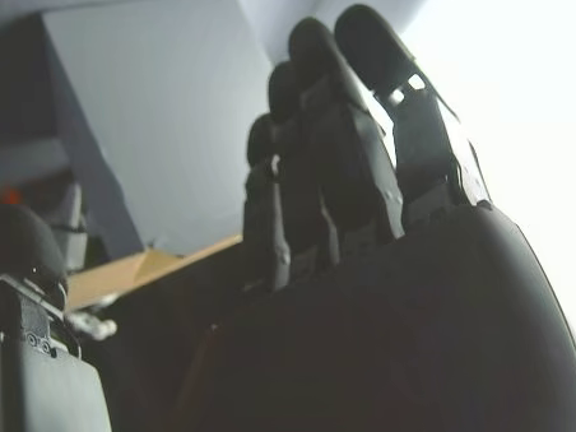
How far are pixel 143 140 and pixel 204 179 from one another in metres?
0.044

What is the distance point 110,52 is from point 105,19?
0.085ft

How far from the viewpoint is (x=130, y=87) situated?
0.882ft

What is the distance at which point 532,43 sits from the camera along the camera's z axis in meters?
0.258

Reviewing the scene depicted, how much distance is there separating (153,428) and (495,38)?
937mm

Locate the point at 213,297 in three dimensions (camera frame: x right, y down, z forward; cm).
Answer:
(-17.3, 18.9, 97.6)

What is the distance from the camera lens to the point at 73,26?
10.43 inches

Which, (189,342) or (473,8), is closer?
(473,8)

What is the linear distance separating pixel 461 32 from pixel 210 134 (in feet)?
0.631

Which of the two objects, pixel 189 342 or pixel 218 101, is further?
pixel 189 342

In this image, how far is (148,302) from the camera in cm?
95.1

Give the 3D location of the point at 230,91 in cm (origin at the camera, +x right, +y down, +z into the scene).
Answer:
(-4.2, -9.0, 30.0)

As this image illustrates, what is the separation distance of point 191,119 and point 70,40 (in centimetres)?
8.9

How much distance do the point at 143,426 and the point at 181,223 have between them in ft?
2.660

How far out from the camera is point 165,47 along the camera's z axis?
0.945ft

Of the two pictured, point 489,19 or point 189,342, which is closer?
point 489,19

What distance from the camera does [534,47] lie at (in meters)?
0.258

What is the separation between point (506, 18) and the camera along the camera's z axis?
265 millimetres

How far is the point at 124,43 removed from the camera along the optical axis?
0.905 ft

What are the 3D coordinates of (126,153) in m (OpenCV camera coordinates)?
(-0.099, -0.038, 0.255)

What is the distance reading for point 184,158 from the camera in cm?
26.9
